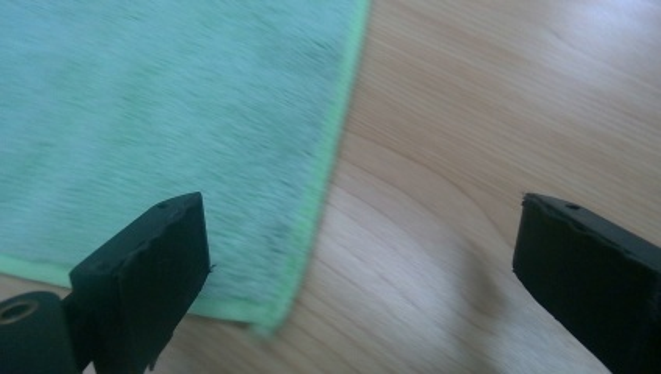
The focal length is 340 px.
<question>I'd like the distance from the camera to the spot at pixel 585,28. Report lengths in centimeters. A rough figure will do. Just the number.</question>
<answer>16</answer>
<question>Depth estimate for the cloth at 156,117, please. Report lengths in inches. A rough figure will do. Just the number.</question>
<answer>6</answer>
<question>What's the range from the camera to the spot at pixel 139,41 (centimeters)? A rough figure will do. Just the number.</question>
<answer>16</answer>
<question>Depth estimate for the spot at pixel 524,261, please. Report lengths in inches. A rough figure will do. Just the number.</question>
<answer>3</answer>
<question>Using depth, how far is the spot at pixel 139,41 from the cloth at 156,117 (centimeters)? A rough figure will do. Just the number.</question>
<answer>5</answer>
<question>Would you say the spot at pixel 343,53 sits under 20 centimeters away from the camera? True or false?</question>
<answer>true</answer>
